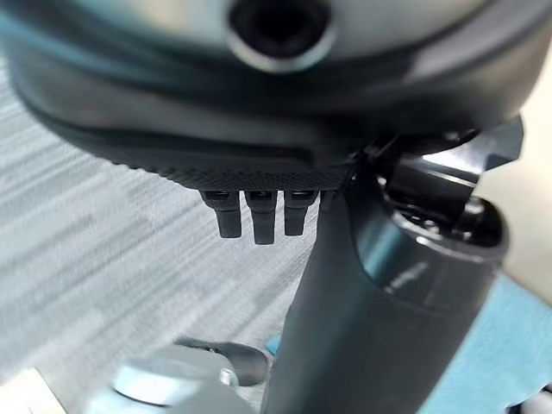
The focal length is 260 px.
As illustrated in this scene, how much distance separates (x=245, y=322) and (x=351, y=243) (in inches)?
22.33

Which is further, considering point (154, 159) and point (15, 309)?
point (15, 309)

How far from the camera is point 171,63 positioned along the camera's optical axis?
1.74 inches

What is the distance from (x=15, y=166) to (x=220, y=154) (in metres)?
0.776

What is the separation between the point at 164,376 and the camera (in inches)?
8.80

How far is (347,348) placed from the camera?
0.074 metres

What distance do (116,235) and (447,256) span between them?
659 mm

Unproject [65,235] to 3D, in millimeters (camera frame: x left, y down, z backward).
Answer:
(470, 40, -551)

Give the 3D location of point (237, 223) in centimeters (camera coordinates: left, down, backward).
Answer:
(3.0, 0.4, -15.3)

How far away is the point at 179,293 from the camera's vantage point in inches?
22.25

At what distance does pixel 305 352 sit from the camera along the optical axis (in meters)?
0.087

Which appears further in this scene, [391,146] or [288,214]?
[288,214]

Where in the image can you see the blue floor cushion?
[492, 346]

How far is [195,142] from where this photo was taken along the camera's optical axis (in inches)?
2.28

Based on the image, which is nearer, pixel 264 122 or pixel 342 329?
pixel 264 122

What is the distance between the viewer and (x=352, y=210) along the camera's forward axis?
0.227ft

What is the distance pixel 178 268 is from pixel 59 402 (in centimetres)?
31.0

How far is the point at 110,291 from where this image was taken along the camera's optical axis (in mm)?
540
